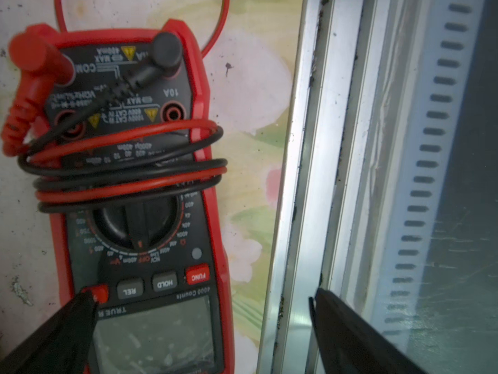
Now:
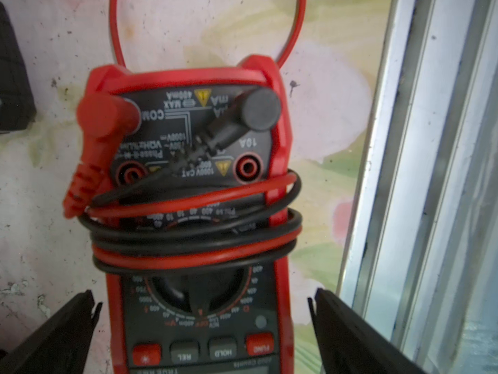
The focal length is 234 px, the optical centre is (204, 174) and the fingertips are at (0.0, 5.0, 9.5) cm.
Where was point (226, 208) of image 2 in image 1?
[157, 150]
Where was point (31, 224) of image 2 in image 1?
out of view
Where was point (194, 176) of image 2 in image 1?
[126, 122]
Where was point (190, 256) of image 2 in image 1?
[124, 185]
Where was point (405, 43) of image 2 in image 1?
[315, 38]
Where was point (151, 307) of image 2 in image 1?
[95, 247]
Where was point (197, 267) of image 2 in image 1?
[131, 194]
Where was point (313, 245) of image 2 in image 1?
[251, 207]
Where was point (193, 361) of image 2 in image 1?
[138, 295]
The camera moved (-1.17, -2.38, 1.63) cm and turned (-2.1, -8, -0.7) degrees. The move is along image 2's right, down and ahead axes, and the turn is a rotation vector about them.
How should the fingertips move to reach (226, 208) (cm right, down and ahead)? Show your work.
Match in image 1: (157, 150)
Lens distortion: small
Corrected for the turn = (157, 150) rotated by (2.1, 8, 0.7) degrees = (190, 141)
Shift in y = 141 − 208 = -67 px
Pixels from centre = 141 − 174 = -33 px
Depth = (focal length × move down − pixels from centre × move ahead) / shift = (234 × (-2.38) − (-33) × 1.63) / (-67) = (-556.92 − (-53.79)) / (-67) = -503.13 / (-67) = 7.5 cm
Right of the camera = (x − centre x) × depth / focal length = (226 − 204) × 7.5 / 234 = 0.7 cm
Down from the camera = (y − centre y) × depth / focal length = (208 − 174) × 7.5 / 234 = 1.1 cm
From the fingertips = (right, down, depth) − fingertips = (0.7, 1.1, 7.5) − (0.0, 5.0, 9.5) = (0.7, -3.9, -2.0) cm
Between the fingers? no
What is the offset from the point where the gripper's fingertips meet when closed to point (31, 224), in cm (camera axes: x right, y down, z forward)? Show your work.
Match in image 1: out of view, so can't triangulate
Estimated depth ≈ 14.2 cm
Right of the camera = (x − centre x) × depth / focal length = (31 − 204) × 14.2 / 234 = -10.5 cm
Down from the camera = (y − centre y) × depth / focal length = (224 − 174) × 14.2 / 234 = 3.0 cm
From the fingertips = (right, down, depth) − fingertips = (-10.5, 3.0, 14.2) − (0.0, 5.0, 9.5) = (-10.5, -2.0, 4.7) cm
Between the fingers? no
